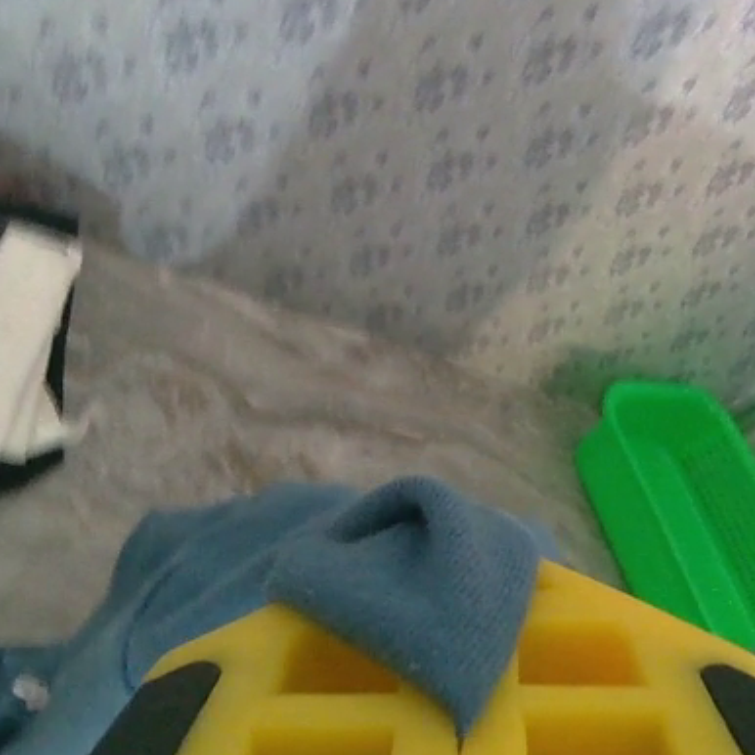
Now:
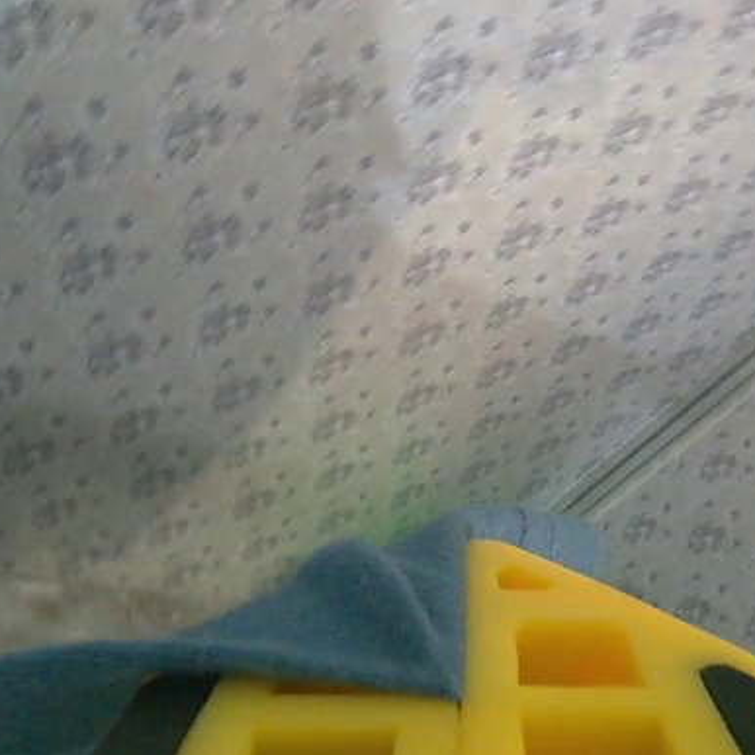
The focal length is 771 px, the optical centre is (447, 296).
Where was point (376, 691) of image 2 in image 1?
on the gripper
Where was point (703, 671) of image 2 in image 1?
on the gripper
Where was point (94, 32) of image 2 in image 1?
out of view
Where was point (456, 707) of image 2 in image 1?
on the gripper
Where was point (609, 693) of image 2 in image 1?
on the gripper
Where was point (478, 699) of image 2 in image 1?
on the gripper
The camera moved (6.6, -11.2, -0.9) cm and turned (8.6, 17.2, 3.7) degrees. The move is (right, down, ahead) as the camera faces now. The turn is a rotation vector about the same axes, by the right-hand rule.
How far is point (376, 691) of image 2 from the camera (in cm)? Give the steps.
In image 1: it moves with the camera, so can't triangulate
Depth ≈ 6.0 cm
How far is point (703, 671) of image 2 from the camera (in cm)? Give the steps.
In image 1: it moves with the camera, so can't triangulate
Depth ≈ 6.2 cm
